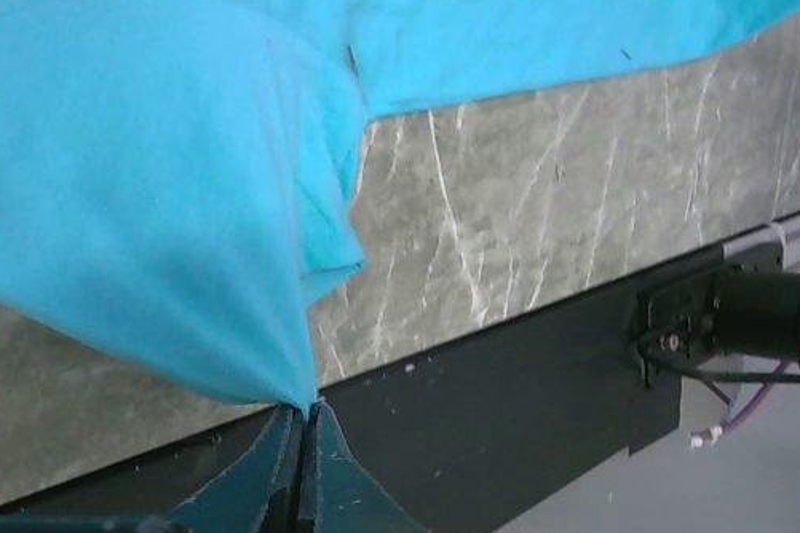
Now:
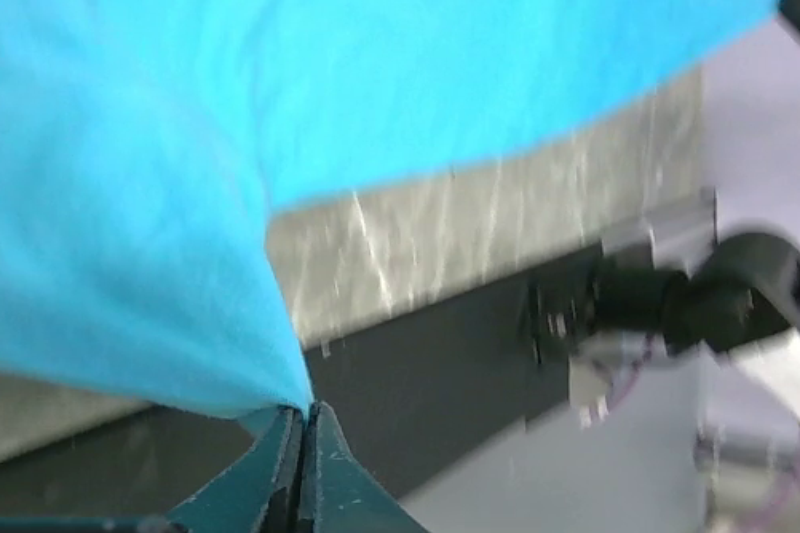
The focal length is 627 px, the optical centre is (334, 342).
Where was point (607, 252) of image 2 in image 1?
[729, 257]
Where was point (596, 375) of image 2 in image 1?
[711, 392]
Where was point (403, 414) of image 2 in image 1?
[493, 437]
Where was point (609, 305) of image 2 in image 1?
[731, 318]
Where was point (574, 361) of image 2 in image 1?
[686, 376]
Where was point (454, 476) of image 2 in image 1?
[547, 504]
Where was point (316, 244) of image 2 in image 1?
[403, 252]
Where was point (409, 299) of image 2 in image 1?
[503, 310]
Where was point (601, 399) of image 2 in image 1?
[715, 422]
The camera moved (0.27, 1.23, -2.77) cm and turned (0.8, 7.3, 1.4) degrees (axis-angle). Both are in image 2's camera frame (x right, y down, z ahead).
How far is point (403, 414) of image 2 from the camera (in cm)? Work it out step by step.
Same point in image 1: (493, 437)
Lens distortion: small
Corrected for the turn = (493, 437) rotated by (-0.8, -7.3, -1.4) degrees = (413, 441)
Disparity in y = 441 − 414 = 27 px
Pixels from centre = 441 − 342 = 99 px
Depth = (focal length × move down − pixels from centre × move ahead) / disparity = (627 × 1.23 − 99 × (-2.77)) / 27 = (771.21 − (-274.23)) / 27 = 1045.44 / 27 = 38.7 cm
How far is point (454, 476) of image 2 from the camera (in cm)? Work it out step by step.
Same point in image 1: (547, 504)
Lens distortion: small
Corrected for the turn = (547, 504) rotated by (-0.8, -7.3, -1.4) degrees = (466, 504)
Disparity in y = 504 − 476 = 28 px
Pixels from centre = 504 − 342 = 162 px
Depth = (focal length × move down − pixels from centre × move ahead) / disparity = (627 × 1.23 − 162 × (-2.77)) / 28 = (771.21 − (-448.74)) / 28 = 1219.95 / 28 = 43.6 cm
